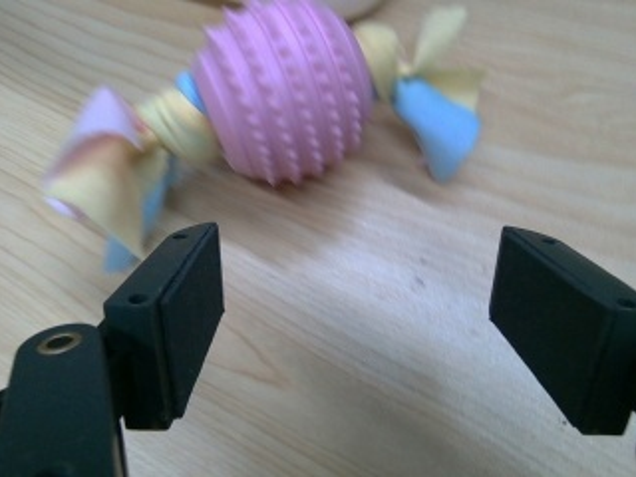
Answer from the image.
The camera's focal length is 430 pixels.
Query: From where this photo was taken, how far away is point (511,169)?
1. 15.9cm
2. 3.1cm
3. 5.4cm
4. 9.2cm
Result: 1. 15.9cm
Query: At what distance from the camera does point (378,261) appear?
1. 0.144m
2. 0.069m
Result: 1. 0.144m
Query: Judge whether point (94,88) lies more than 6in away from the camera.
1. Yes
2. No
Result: 1. Yes
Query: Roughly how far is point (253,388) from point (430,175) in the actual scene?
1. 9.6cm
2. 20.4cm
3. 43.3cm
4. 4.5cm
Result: 1. 9.6cm
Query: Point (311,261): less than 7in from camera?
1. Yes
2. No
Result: 1. Yes
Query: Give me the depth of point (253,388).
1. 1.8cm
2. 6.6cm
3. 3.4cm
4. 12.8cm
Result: 4. 12.8cm
